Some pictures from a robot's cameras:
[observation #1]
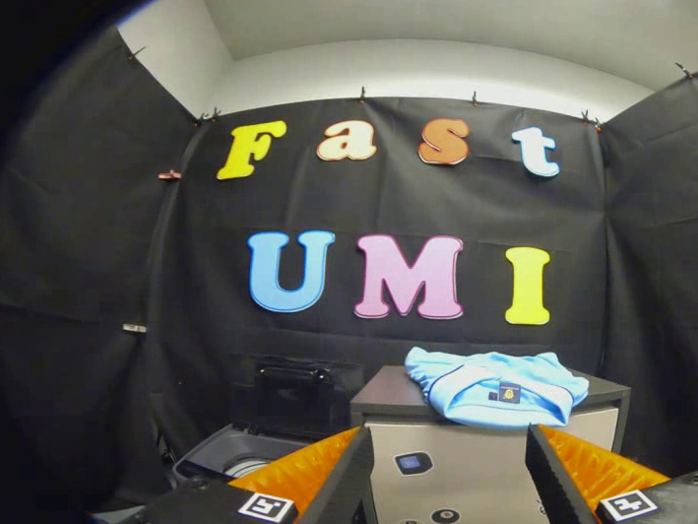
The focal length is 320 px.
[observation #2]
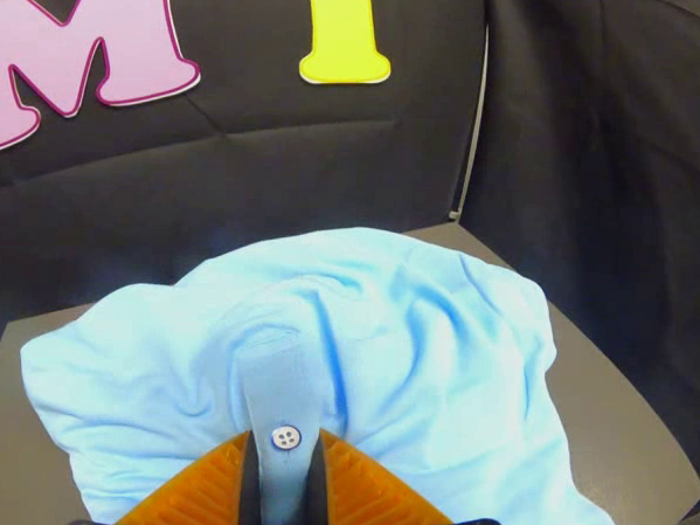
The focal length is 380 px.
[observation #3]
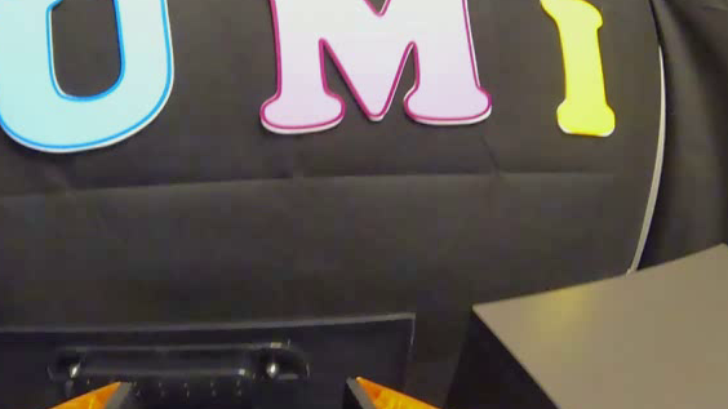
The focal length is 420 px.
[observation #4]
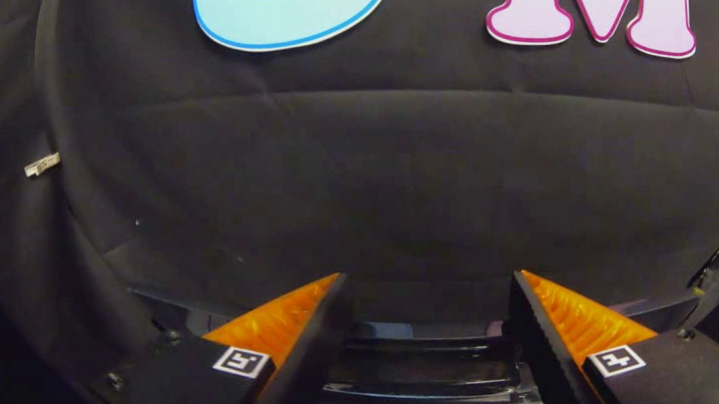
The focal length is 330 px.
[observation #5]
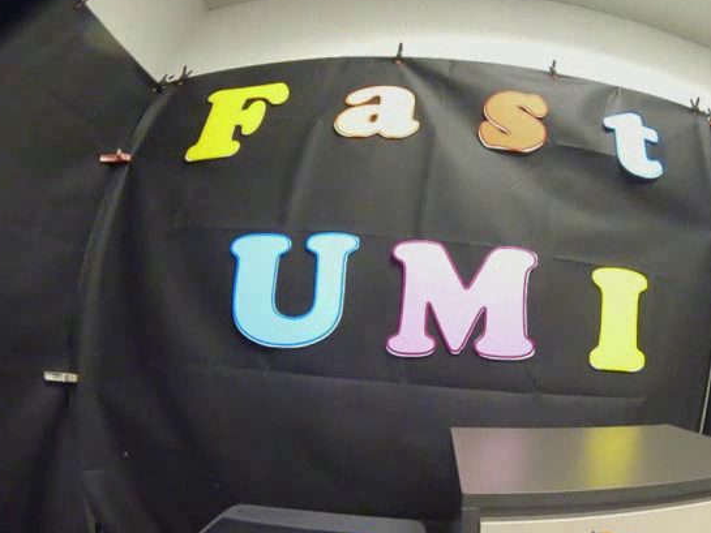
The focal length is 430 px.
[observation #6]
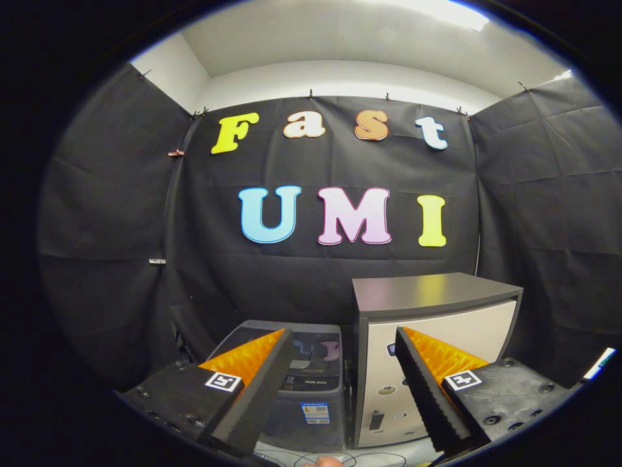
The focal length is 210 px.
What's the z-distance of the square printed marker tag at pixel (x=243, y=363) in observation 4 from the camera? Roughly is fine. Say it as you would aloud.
Eight centimetres
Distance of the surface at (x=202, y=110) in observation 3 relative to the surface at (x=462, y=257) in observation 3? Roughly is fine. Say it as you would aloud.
Forty-eight centimetres
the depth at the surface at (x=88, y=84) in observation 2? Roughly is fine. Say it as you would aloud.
Thirty-nine centimetres
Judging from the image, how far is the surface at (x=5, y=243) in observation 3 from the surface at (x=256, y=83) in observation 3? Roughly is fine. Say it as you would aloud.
Forty-seven centimetres
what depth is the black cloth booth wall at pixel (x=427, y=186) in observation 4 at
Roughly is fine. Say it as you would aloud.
Forty-five centimetres
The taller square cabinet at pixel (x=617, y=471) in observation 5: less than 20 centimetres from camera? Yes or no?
No
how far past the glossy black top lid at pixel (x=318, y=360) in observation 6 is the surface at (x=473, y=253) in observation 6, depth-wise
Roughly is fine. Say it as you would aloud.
Forty-two centimetres
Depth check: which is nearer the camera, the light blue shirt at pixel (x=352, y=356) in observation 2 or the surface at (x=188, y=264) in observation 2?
The light blue shirt at pixel (x=352, y=356) in observation 2
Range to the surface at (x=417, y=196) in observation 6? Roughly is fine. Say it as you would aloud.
Ninety-eight centimetres
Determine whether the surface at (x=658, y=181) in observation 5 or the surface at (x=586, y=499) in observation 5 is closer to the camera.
The surface at (x=586, y=499) in observation 5
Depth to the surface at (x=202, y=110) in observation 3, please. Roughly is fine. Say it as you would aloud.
Fifty-two centimetres
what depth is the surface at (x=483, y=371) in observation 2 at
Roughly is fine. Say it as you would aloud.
Sixteen centimetres
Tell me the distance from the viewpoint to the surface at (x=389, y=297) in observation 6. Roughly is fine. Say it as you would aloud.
Forty-one centimetres
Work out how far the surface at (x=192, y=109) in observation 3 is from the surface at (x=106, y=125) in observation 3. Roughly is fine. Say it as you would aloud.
Twelve centimetres
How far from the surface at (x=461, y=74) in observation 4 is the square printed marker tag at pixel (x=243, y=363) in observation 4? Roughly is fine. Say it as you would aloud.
Thirty-nine centimetres
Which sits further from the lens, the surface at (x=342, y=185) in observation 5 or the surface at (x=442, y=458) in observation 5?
The surface at (x=342, y=185) in observation 5
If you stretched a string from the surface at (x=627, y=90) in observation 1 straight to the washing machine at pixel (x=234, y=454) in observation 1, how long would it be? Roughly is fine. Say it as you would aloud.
Two hundred sixty-eight centimetres
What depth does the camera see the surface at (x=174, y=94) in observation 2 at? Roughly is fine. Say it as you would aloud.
Forty-six centimetres
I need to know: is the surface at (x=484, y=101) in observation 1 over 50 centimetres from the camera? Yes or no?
Yes
